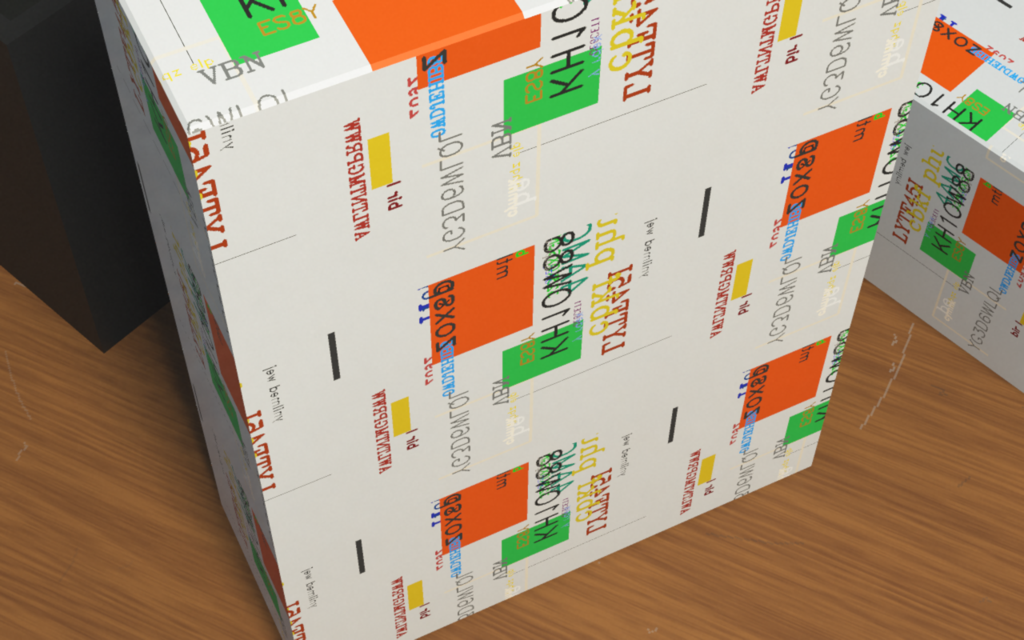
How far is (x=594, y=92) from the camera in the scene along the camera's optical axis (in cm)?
30.9

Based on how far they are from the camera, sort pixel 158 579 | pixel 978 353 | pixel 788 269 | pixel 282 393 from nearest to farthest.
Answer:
pixel 282 393, pixel 788 269, pixel 158 579, pixel 978 353

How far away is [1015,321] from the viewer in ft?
1.54

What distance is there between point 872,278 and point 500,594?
0.14 m

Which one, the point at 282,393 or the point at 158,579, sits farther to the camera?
the point at 158,579

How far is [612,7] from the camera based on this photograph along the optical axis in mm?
294

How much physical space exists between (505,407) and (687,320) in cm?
4.3

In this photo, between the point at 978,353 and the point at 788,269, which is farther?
the point at 978,353

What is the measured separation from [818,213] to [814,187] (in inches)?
0.40

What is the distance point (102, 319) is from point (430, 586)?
0.12 metres

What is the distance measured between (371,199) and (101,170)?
6.42 inches

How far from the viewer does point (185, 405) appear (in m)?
0.48

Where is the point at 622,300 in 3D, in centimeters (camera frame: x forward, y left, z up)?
(36.6, -2.2, 0.4)

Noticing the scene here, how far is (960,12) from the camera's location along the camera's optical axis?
0.47 meters

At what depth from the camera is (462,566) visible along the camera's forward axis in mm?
425

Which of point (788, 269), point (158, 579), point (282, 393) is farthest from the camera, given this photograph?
point (158, 579)

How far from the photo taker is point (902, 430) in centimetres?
48.1

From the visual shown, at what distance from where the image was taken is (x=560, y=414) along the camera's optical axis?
390mm

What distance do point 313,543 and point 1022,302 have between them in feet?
0.65

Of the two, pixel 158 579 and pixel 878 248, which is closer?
pixel 158 579

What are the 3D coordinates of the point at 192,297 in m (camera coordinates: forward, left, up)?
(0.348, 0.062, 0.004)

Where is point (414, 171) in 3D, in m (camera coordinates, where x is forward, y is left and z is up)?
(0.303, 0.016, 0.025)

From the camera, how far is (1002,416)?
1.586ft
